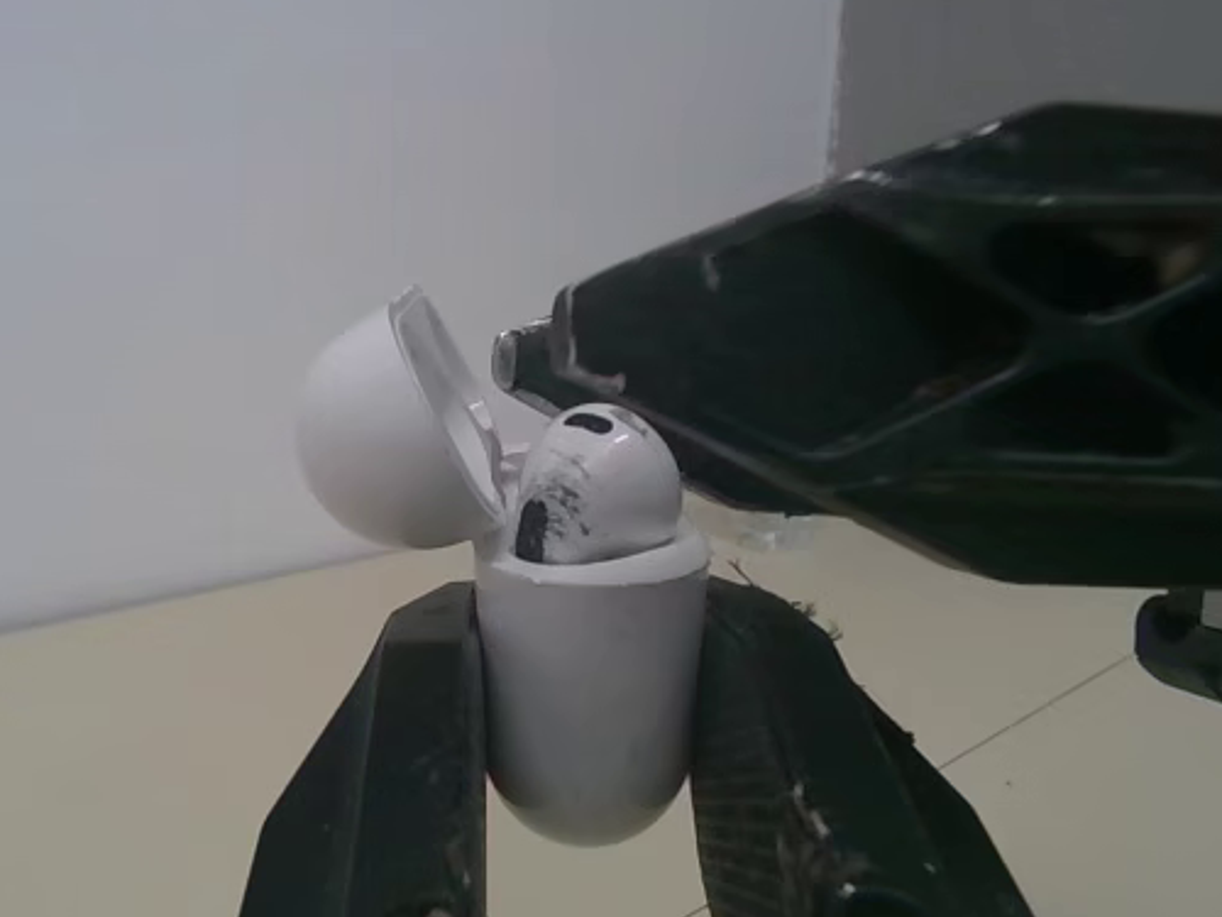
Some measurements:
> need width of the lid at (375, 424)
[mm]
~16 mm
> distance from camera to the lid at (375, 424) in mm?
~73 mm
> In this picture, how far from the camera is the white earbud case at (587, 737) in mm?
~79 mm
